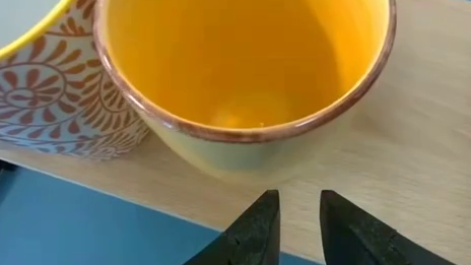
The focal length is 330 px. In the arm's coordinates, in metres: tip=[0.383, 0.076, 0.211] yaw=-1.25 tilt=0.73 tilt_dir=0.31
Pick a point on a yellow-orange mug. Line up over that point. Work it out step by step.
Yellow-orange mug: at (249, 42)
Where the gripper would land: (289, 231)
Offset right in the picture ≈ -0.019 m
Offset up in the picture ≈ 0.071 m
Picture right, in the arm's axes = (cos(yaw), sin(yaw)) = (cos(-1.25), sin(-1.25)) = (0.315, -0.949)
Picture up, in the arm's axes = (-sin(yaw), cos(yaw)) = (0.949, 0.315)
Move = offset right * picture right + offset up * picture up = -0.019 * (0.315, -0.949) + 0.071 * (0.949, 0.315) = (0.061, 0.040) m
Target = tip + move = (0.383, 0.076) + (0.061, 0.040) = (0.444, 0.116) m
Distance to move = sqrt(0.061^2 + 0.040^2) = 0.073 m
Lined up before the move (within 0.02 m)? 0.073 >= 0.02, so no
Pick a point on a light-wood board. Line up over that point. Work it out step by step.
Light-wood board: at (430, 164)
Where the gripper would land: (289, 231)
Offset right in the picture ≈ 0.081 m
Offset up in the picture ≈ 0.036 m
Picture right, in the arm's axes = (cos(yaw), sin(yaw)) = (cos(-1.25), sin(-1.25)) = (0.315, -0.949)
Picture up, in the arm's axes = (-sin(yaw), cos(yaw)) = (0.949, 0.315)
Move = offset right * picture right + offset up * picture up = 0.081 * (0.315, -0.949) + 0.036 * (0.949, 0.315) = (0.060, -0.066) m
Target = tip + move = (0.383, 0.076) + (0.060, -0.066) = (0.443, 0.010) m
Distance to move = sqrt(0.060^2 + (-0.066)^2) = 0.089 m
Lined up before the move (within 0.02 m)? 0.089 >= 0.02, so no
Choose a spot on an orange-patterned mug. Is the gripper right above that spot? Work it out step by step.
Orange-patterned mug: at (25, 104)
Where the gripper would land: (289, 231)
Offset right in the picture ≈ -0.087 m
Offset up in the picture ≈ 0.027 m
Picture right, in the arm's axes = (cos(yaw), sin(yaw)) = (cos(-1.25), sin(-1.25)) = (0.315, -0.949)
Picture up, in the arm's axes = (-sin(yaw), cos(yaw)) = (0.949, 0.315)
Move = offset right * picture right + offset up * picture up = -0.087 * (0.315, -0.949) + 0.027 * (0.949, 0.315) = (-0.002, 0.091) m
Target = tip + move = (0.383, 0.076) + (-0.002, 0.091) = (0.381, 0.167) m
Distance to move = sqrt((-0.002)^2 + 0.091^2) = 0.091 m
Lined up (within 0.02 m)? 0.091 >= 0.02, so no
